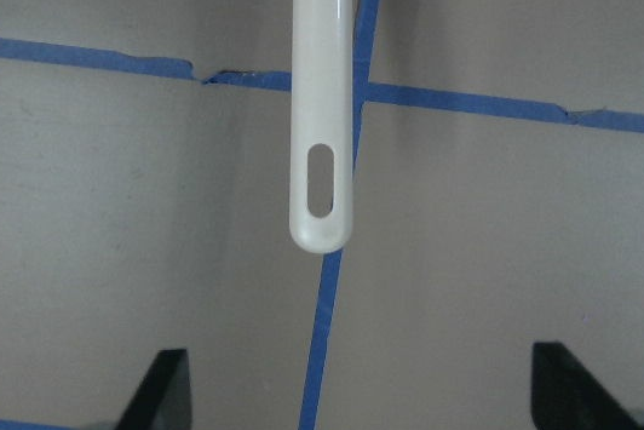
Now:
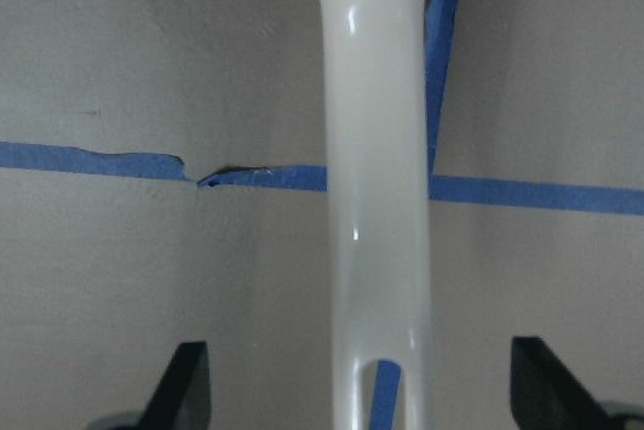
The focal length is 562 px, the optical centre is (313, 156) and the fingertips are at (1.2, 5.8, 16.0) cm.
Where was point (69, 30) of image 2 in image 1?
out of view
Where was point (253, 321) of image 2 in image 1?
[235, 195]
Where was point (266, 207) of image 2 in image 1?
[250, 101]
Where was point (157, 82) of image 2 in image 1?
[179, 6]
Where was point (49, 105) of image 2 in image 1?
[100, 19]
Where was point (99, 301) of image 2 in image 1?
[122, 175]
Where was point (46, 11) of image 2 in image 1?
out of view
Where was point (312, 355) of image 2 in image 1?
[278, 225]
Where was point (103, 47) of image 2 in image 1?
out of view
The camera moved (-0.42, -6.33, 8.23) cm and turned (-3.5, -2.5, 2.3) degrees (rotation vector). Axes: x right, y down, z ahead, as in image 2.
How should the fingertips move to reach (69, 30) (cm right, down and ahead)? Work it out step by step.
Match in image 1: out of view, so can't triangulate
Estimated depth ≈ 18.7 cm
Right of the camera = (x - centre x) · depth / focal length = (69 - 313) · 18.7 / 562 = -8.1 cm
Down from the camera = (y - centre y) · depth / focal length = (30 - 156) · 18.7 / 562 = -4.2 cm
Offset = (right, down, depth) - fingertips = (-8.1, -4.2, 18.7) - (1.2, 5.8, 16.0) = (-9.3, -10.0, 2.7) cm
Between the fingers? no
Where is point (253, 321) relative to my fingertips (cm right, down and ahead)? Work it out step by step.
Match in image 1: (235, 195)
Lens distortion: small
Corrected for the turn = (235, 195) rotated by (3.5, 2.5, -2.3) degrees = (261, 163)
Shift in y = 163 - 321 = -158 px
Pixels from centre = 163 - 156 = 7 px
Depth = (focal length · move down - pixels from centre · move ahead) / shift = (562 · (-6.33) - 7 · 8.23) / (-158) = (-3557.46 - 57.61) / (-158) = -3615.07 / (-158) = 22.9 cm
Right of the camera = (x - centre x) · depth / focal length = (253 - 313) · 22.9 / 562 = -2.4 cm
Down from the camera = (y - centre y) · depth / focal length = (321 - 156) · 22.9 / 562 = 6.7 cm
Offset = (right, down, depth) - fingertips = (-2.4, 6.7, 22.9) - (1.2, 5.8, 16.0) = (-3.6, 0.9, 6.9) cm
Between the fingers? no
